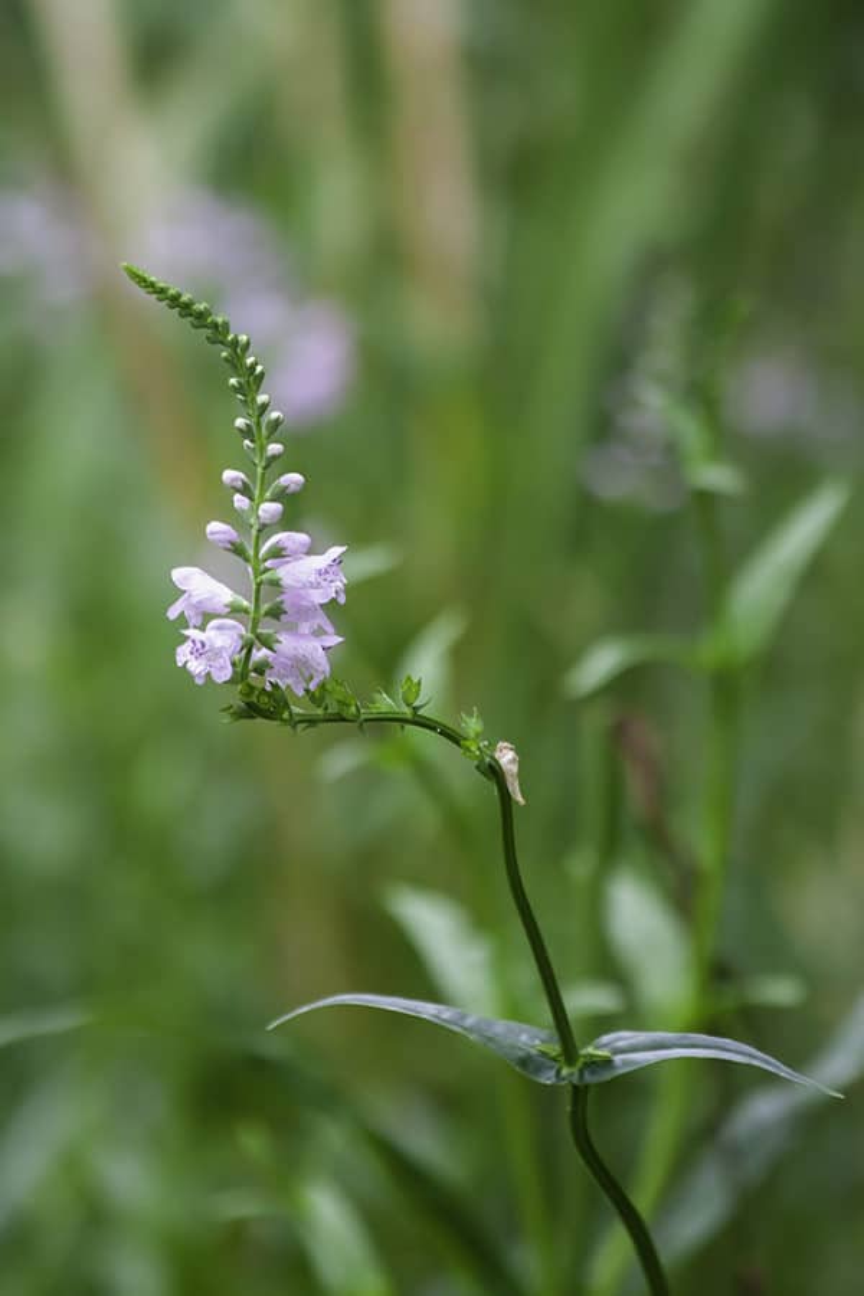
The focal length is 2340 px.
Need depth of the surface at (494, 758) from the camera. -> 0.518 m
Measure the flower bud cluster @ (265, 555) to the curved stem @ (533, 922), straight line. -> 0.106 m
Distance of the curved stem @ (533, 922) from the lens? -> 0.523 m
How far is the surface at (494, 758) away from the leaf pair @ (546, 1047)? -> 0.080 m
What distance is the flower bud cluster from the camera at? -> 0.546 m
